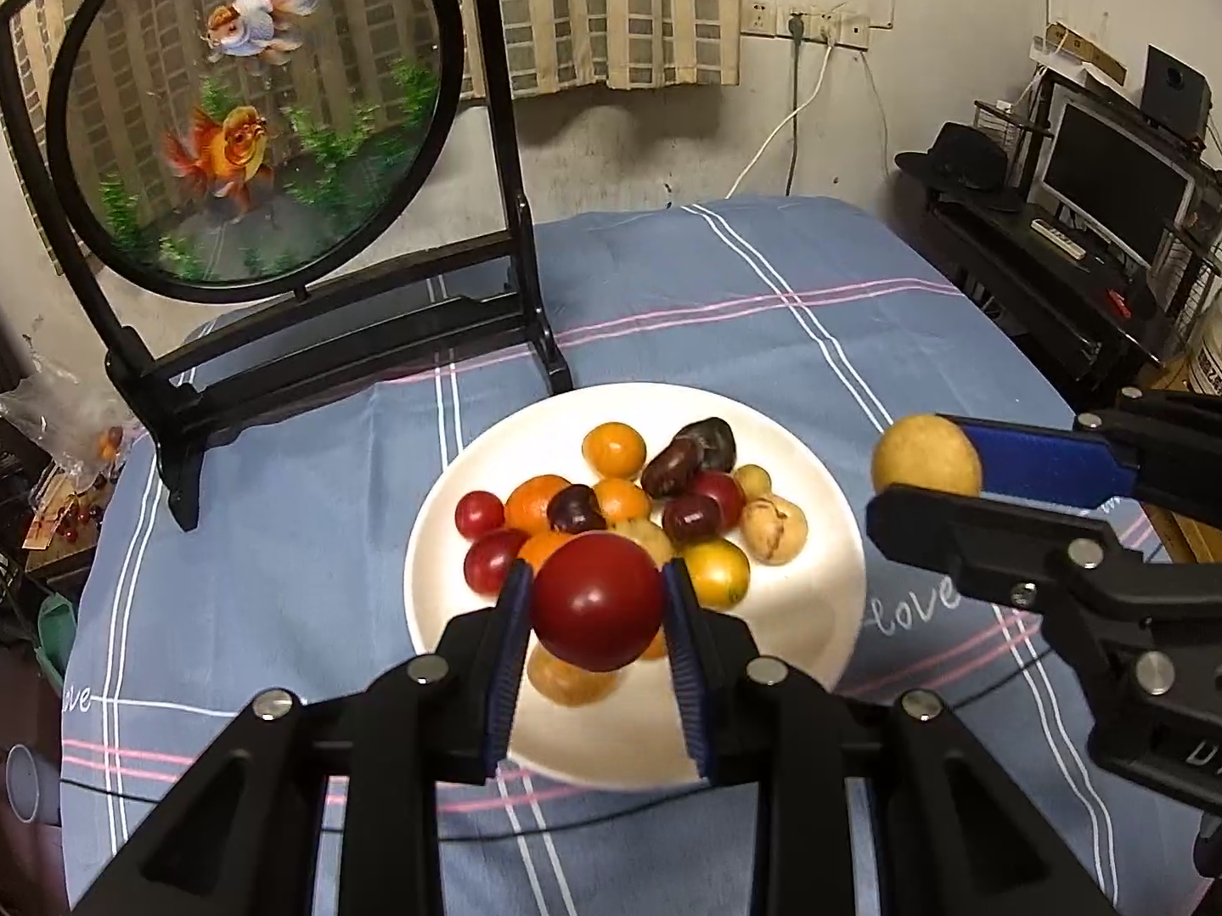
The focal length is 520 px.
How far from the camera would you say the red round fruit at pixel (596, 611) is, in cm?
10.4 cm
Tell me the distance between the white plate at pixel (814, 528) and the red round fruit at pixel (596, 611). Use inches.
8.8 in
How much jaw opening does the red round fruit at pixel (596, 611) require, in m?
0.029 m
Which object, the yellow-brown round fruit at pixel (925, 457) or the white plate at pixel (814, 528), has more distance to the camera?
The white plate
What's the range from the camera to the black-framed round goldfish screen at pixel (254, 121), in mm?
229 mm
